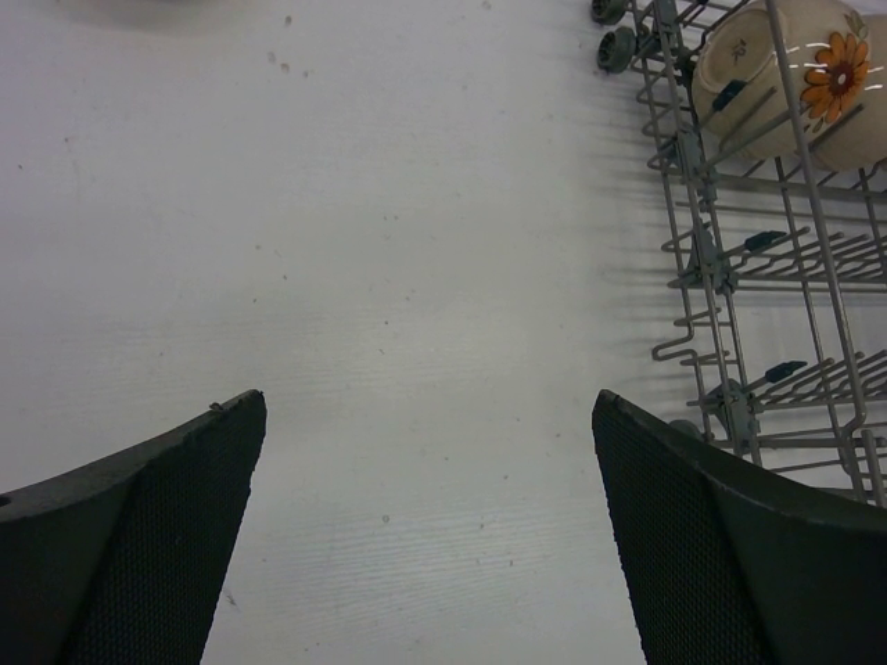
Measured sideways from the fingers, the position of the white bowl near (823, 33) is 255 millimetres to the right.
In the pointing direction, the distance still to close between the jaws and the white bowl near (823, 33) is 300 millimetres.
